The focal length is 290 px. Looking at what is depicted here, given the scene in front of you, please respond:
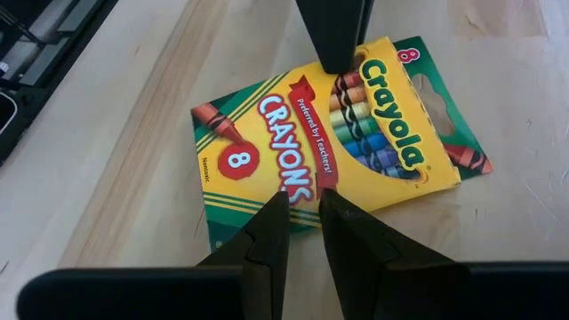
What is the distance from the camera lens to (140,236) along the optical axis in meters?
0.109

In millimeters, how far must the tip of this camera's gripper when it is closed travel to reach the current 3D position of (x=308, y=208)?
9

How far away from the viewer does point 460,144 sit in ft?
0.346

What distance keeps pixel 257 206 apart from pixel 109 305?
0.229ft

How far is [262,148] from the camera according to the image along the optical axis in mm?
111

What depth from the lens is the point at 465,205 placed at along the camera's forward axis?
0.320 ft

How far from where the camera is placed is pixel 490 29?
0.404 feet

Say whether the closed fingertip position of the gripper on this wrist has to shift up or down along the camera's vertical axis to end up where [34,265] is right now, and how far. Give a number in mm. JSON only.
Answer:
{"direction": "down", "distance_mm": 25}

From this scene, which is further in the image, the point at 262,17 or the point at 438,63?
the point at 262,17

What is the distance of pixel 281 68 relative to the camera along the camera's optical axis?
0.134 m

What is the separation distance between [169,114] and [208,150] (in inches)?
1.32

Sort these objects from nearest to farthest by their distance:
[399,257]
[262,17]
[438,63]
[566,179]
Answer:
1. [399,257]
2. [566,179]
3. [438,63]
4. [262,17]

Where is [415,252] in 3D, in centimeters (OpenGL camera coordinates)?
(2.9, -2.1, -6.3)

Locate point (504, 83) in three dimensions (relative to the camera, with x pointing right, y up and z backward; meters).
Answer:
(0.087, 0.029, -0.112)

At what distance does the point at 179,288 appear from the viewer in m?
0.034

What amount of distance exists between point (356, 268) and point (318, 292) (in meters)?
0.024

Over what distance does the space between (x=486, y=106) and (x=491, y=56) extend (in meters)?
0.025

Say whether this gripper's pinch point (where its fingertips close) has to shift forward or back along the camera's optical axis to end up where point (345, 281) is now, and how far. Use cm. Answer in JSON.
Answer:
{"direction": "back", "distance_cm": 2.5}

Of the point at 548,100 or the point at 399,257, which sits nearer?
the point at 399,257

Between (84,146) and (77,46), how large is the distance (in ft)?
0.245

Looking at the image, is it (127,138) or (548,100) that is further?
(127,138)

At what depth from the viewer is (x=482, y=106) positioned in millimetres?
110

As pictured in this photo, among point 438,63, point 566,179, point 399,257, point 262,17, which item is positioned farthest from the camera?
point 262,17

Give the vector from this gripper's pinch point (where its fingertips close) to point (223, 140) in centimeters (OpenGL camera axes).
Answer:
(-3.4, 2.5, -0.6)

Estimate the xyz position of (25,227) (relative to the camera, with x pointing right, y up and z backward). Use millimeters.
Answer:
(-111, -30, -123)

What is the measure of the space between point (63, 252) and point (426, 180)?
141mm

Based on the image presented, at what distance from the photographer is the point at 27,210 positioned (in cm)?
12.6
